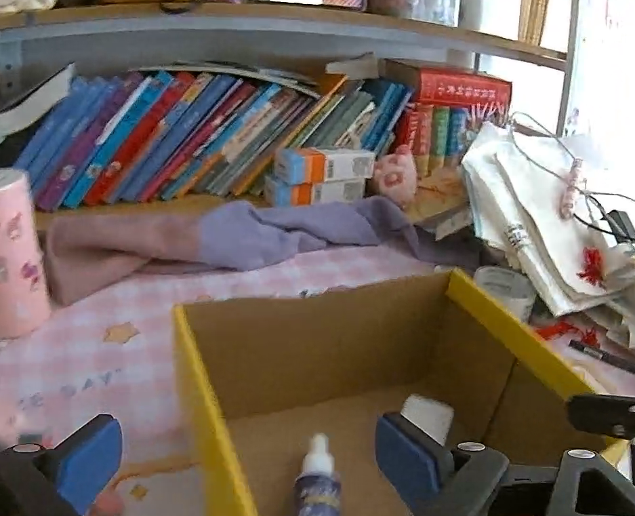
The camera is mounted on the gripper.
(1) Give the depth of the spray bottle seen at <319, 493> relative to the camera. (in cm)
Solution: 29.9
(2) Tell me the distance from the camera to the pink cylindrical holder seen at <0, 251>. (in cm)
Solution: 41.0
(3) What's the distance to the surface at <543, 93> from the camera position? (in cm)
Solution: 91.4
(4) depth of the surface at <633, 140>
(in cm)
Solution: 133.2
(5) Estimate the camera's range to the surface at <131, 426>. (in cm)
Solution: 37.1
(6) Depth of the surface at <406, 446> from the viewer? (in cm)
Solution: 11.5
(7) How far is the pink cylindrical holder seen at <0, 251> to the surface at <307, 259>? (in cm)
Solution: 38.8
(8) Give me the direct distance from the spray bottle seen at <319, 493> to the surface at <633, 140>. (in cm)
Solution: 152.9
